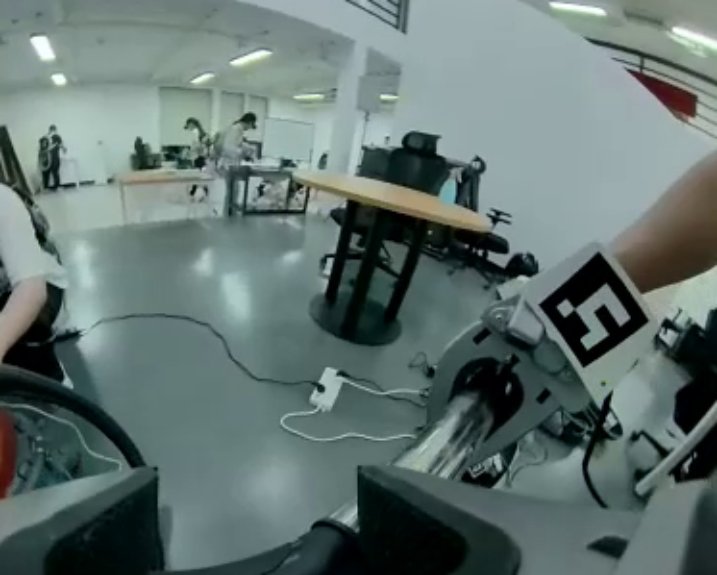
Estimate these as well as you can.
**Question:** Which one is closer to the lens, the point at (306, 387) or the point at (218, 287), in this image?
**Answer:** point at (306, 387)

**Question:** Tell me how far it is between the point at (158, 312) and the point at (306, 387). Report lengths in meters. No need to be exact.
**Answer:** 0.9

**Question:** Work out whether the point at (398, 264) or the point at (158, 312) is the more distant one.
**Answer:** point at (398, 264)

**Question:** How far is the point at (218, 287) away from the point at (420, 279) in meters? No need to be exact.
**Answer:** 1.8

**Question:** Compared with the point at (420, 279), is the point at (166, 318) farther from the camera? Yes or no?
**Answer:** no

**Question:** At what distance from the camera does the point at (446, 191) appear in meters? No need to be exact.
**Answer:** 1.6

